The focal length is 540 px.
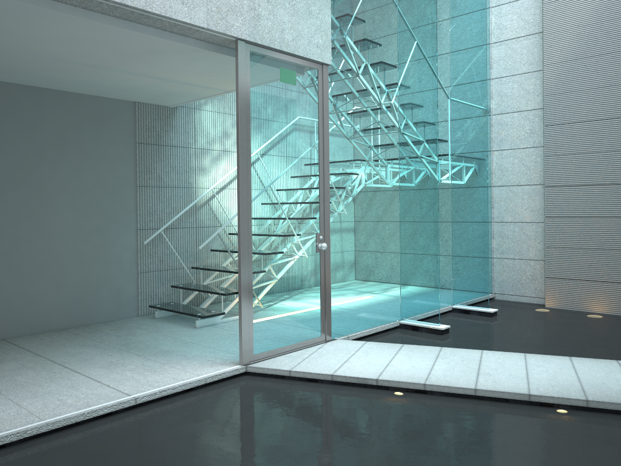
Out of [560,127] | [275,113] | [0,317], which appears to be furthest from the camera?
[560,127]

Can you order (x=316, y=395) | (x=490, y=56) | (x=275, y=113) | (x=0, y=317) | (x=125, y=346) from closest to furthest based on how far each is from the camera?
(x=316, y=395) → (x=275, y=113) → (x=125, y=346) → (x=0, y=317) → (x=490, y=56)

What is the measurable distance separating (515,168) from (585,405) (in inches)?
142

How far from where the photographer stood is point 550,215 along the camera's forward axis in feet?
18.0

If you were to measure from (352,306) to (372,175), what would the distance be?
1.08m

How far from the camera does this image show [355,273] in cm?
423

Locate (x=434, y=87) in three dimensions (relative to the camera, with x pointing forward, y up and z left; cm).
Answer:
(445, 105, -103)

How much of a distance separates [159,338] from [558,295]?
12.8ft

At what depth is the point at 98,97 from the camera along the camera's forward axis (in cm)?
475

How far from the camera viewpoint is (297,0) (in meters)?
3.72

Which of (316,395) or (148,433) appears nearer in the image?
(148,433)

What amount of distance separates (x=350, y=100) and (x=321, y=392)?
223cm

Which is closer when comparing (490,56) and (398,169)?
(398,169)

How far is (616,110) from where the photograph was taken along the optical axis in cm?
507

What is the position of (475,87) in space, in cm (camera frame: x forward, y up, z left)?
(520, 122, -159)

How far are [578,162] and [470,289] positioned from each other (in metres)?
1.65

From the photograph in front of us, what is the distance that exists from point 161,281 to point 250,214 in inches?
84.7

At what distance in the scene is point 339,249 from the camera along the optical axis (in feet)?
13.4

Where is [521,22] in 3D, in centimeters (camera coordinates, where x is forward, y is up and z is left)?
(583, 208, -229)

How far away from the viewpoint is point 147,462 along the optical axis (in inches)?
87.4

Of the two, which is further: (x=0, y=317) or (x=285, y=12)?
(x=0, y=317)

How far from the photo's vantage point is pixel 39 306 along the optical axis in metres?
4.37

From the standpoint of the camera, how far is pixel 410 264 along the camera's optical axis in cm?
463
